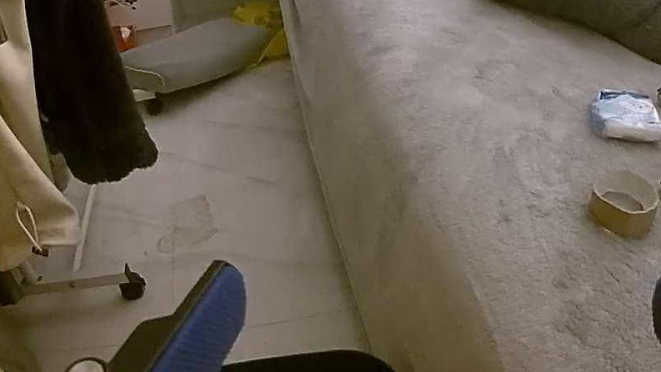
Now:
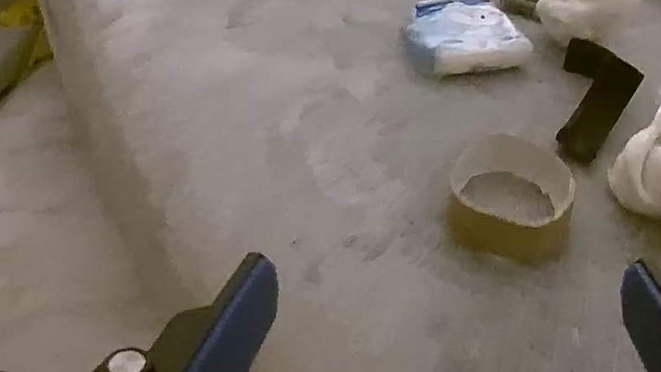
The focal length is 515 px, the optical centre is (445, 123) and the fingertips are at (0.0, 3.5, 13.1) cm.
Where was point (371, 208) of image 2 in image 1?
[548, 193]
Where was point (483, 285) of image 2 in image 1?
[596, 241]
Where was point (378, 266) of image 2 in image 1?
[543, 221]
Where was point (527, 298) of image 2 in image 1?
[616, 252]
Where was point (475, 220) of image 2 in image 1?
[601, 206]
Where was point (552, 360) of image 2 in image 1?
[619, 283]
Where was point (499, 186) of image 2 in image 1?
[620, 197]
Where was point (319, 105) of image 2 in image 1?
[529, 137]
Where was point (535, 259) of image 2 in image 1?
[626, 236]
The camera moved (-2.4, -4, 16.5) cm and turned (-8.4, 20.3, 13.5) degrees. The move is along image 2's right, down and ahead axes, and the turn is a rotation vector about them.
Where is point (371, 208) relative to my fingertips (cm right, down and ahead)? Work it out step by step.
In image 1: (548, 193)
Lens distortion: small
Without the rotation = (548, 193) rotated by (8.4, -20.3, -13.5) degrees = (369, 113)
Shift in y = 113 - 208 = -95 px
Pixels from centre = 113 - 123 = -10 px
Depth = (focal length * move down - pixels from centre * move ahead) / shift = (515 * (-4) - (-10) * 16.5) / (-95) = (-2060 - (-165)) / (-95) = -1895 / (-95) = 19.9 cm
Right of the camera = (x - centre x) * depth / focal length = (371 - 445) * 19.9 / 515 = -2.9 cm
Down from the camera = (y - centre y) * depth / focal length = (208 - 123) * 19.9 / 515 = 3.3 cm
Offset = (right, down, depth) - fingertips = (-2.9, 3.3, 19.9) - (0.0, 3.5, 13.1) = (-2.9, -0.2, 6.8) cm
Would closing now pinch that exact spot? no
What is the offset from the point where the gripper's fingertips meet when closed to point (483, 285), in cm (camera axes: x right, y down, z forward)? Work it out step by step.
In image 1: (596, 241)
Lens distortion: small
Without the rotation = (596, 241) rotated by (8.4, -20.3, -13.5) degrees = (423, 145)
Shift in y = 145 - 285 = -140 px
Pixels from centre = 145 - 123 = 22 px
Depth = (focal length * move down - pixels from centre * move ahead) / shift = (515 * (-4) - 22 * 16.5) / (-140) = (-2060 - 363) / (-140) = -2423 / (-140) = 17.3 cm
Right of the camera: about 1.3 cm
Down from the camera: about 5.7 cm
Offset = (right, down, depth) - fingertips = (1.3, 5.7, 17.3) - (0.0, 3.5, 13.1) = (1.3, 2.2, 4.2) cm
Would closing now pinch that exact spot? no
